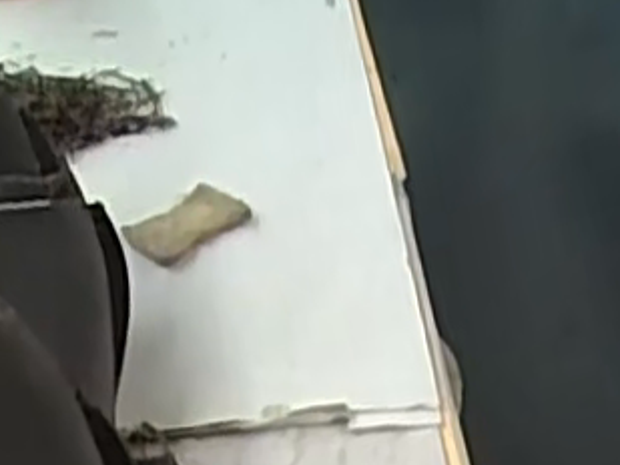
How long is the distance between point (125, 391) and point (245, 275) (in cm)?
8.3

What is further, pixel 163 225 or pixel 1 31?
pixel 1 31

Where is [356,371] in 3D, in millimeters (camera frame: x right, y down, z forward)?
(16, 49, 453)

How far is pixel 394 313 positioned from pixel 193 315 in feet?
0.246

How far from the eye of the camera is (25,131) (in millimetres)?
427

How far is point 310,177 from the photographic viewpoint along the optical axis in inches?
21.52

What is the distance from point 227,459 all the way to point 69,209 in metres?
0.099

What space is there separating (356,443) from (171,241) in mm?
129

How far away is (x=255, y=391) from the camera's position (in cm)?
44.7

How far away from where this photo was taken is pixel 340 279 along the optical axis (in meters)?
0.502

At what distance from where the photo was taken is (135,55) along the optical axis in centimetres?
68.0

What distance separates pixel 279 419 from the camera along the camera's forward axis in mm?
438

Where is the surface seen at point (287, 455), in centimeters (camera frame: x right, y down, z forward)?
(-0.7, 7.4, 42.8)

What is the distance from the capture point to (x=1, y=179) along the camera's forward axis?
422 millimetres

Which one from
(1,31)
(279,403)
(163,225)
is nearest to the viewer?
(279,403)

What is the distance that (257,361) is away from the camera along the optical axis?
460 millimetres

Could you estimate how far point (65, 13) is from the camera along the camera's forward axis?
2.159ft

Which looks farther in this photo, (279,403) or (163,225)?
(163,225)

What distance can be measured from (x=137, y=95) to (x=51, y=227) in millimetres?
188

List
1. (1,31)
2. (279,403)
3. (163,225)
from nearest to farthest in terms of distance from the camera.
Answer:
(279,403), (163,225), (1,31)

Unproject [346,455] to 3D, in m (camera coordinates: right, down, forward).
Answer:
(0.012, 0.074, 0.428)

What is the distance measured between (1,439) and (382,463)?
0.438 feet
